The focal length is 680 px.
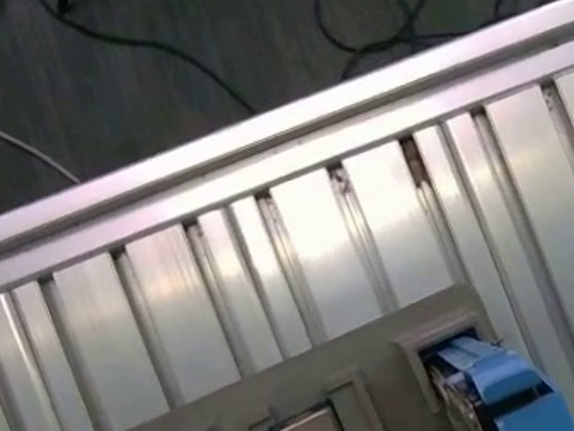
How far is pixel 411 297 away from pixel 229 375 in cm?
10.2

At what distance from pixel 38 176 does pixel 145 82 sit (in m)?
0.251

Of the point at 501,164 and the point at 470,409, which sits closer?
the point at 470,409

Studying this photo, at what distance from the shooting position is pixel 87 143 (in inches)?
49.54

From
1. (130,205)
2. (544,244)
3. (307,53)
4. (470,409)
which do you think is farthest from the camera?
(307,53)

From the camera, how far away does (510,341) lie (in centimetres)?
33.3

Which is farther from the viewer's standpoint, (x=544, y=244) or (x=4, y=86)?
(x=4, y=86)

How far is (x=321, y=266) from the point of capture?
34.9 cm

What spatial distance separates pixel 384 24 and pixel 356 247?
956mm

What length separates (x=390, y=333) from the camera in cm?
33.1

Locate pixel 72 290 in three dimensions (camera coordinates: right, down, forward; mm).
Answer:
(-109, 39, 362)

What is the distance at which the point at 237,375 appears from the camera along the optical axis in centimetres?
34.5

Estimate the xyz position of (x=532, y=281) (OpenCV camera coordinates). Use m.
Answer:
(0.127, 0.034, 0.336)

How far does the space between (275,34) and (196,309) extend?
0.963 metres

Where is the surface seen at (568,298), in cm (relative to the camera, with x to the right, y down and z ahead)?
(14.5, 4.2, 33.2)

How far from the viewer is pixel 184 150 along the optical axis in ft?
1.192

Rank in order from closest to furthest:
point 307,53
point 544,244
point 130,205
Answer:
point 544,244
point 130,205
point 307,53

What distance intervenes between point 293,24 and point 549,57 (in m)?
0.937

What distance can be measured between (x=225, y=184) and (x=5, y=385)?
0.154m

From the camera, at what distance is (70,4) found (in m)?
1.290

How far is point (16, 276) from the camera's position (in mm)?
365

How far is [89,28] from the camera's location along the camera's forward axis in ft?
4.206
